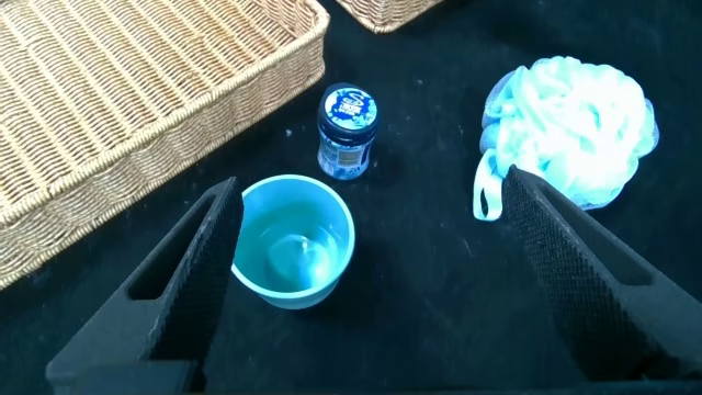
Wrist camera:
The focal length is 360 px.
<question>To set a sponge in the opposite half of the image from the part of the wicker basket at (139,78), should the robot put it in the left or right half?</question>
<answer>right</answer>
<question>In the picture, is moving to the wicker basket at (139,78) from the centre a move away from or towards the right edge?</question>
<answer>away from</answer>
